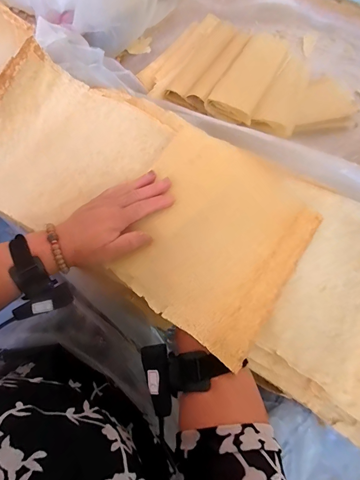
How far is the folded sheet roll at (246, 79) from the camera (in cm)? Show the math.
Edges: (270, 35), (225, 118)
Actual span ≈ 21.3 cm
Span in the image = √((270 - 225)² + (118 - 35)²) = 94 px
Focal length ≈ 290 px
Depth = focal length · actual span / span in the image = 290 · 21.3 / 94 = 65.7 cm
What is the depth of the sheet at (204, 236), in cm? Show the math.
Edges: (257, 158), (166, 320)
Actual span ≈ 24.7 cm
Span in the image = √((257 - 166)² + (320 - 158)²) = 186 px
Depth = focal length · actual span / span in the image = 290 · 24.7 / 186 = 38.5 cm
